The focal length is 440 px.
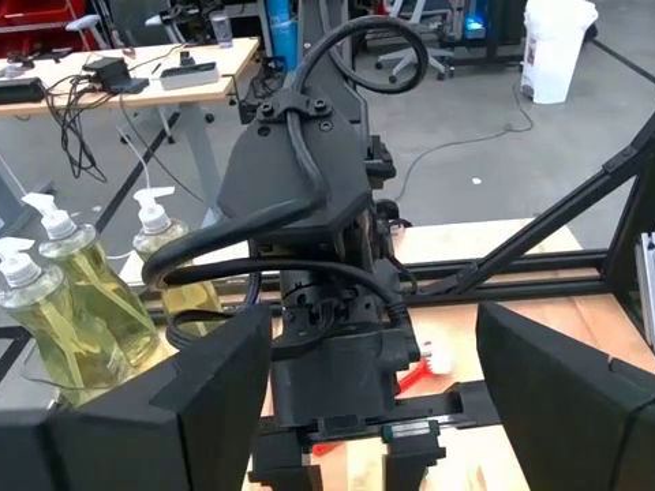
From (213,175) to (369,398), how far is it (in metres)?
2.31

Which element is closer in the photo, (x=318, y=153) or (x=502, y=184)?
(x=318, y=153)

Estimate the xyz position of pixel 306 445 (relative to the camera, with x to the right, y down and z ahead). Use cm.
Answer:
(-1.0, 9.8, 21.5)

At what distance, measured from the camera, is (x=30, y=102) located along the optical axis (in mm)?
1710

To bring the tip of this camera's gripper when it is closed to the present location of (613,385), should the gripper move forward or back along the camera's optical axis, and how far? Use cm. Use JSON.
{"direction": "back", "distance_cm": 4.5}

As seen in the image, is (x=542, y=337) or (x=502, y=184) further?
(x=502, y=184)

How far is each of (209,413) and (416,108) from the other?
11.266ft

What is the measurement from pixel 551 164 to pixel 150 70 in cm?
213.7

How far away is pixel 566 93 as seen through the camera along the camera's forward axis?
310.4 centimetres

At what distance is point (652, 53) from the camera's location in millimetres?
3563

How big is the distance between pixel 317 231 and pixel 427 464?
0.412 ft

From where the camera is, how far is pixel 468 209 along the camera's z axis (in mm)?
2249

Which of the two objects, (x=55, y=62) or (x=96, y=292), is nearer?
(x=96, y=292)

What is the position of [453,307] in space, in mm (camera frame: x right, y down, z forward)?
(179, 88, 621)

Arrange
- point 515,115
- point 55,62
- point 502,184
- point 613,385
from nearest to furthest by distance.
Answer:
point 613,385 → point 55,62 → point 502,184 → point 515,115

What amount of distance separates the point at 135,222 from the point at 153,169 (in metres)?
0.58

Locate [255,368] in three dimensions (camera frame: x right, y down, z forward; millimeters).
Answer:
(-15, 25, 91)

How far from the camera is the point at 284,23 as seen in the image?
130.96 inches

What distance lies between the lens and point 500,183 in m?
2.40

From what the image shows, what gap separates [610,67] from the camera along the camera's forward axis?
3525 millimetres

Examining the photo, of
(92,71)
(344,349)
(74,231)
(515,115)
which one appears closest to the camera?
(344,349)

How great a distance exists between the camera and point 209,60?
1872 mm

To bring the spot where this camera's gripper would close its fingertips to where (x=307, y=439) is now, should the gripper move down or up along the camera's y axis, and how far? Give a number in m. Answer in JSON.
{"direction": "down", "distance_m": 0.076}

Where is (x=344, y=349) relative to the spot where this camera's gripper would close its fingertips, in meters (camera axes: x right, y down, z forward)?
(-0.006, 0.021, 0.066)

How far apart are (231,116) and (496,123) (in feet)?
6.18

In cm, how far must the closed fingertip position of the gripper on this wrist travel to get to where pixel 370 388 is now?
7.3

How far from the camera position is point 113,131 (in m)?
3.33
